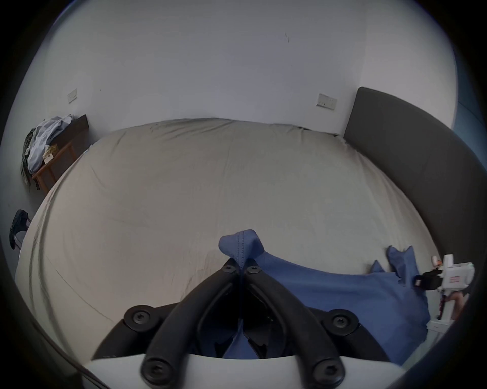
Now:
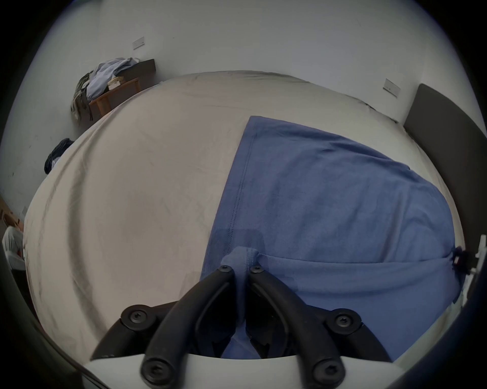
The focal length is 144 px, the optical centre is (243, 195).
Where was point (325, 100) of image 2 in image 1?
[239, 156]
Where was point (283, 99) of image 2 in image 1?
[182, 184]
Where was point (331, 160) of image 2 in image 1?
hidden
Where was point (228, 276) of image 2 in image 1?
on the gripper
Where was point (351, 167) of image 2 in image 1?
hidden
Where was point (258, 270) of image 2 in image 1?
on the gripper
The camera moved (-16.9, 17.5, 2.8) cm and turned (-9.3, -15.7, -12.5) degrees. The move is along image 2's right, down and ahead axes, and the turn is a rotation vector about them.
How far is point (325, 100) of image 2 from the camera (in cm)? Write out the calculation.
In image 1: (239, 156)
Lens distortion: too large to triangulate
Depth ≈ 44.5 cm
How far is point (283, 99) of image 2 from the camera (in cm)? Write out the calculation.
In image 1: (182, 184)
Lens distortion: too large to triangulate
Depth ≈ 37.2 cm
